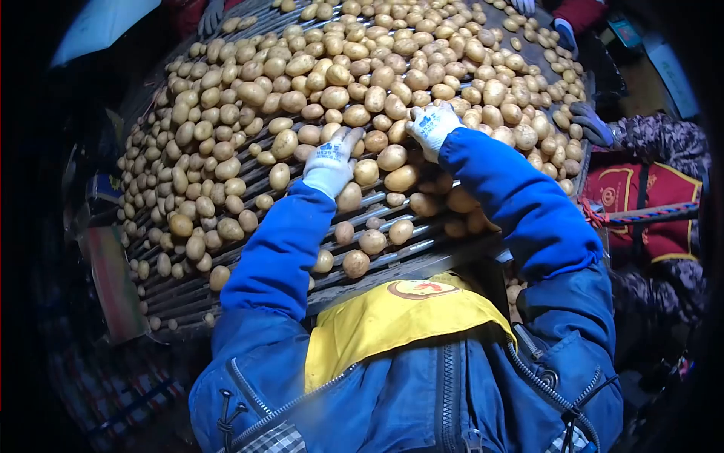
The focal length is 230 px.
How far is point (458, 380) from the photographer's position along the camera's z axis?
12.6cm

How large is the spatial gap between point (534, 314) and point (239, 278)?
360mm

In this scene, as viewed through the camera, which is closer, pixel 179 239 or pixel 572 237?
pixel 572 237

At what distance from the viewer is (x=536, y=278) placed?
20.9 centimetres

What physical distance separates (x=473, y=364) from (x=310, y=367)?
13.5 centimetres

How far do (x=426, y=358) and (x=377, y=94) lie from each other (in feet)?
1.456

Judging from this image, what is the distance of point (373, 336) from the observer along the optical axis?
16.4 cm

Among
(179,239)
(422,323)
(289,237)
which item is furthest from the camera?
(179,239)

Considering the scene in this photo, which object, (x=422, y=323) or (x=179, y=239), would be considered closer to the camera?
(x=422, y=323)

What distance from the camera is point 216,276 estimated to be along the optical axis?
1.490 feet

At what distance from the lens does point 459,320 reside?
15.0 centimetres

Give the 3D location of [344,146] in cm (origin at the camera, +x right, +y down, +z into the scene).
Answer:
(-3.5, -13.8, 37.9)

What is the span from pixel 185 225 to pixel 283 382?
0.477 metres

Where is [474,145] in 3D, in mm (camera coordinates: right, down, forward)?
(147, -108, 271)

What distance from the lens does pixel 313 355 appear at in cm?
19.0

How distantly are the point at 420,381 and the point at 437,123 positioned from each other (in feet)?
1.152

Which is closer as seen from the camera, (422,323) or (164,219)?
(422,323)

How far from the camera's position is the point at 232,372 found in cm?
13.9

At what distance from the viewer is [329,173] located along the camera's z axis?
1.200 ft

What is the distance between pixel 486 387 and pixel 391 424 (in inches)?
2.62

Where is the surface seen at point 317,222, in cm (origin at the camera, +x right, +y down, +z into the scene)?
(-7.1, -0.6, 34.3)

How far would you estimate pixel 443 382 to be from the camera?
128 mm

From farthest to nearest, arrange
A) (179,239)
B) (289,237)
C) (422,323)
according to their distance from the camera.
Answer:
(179,239)
(289,237)
(422,323)
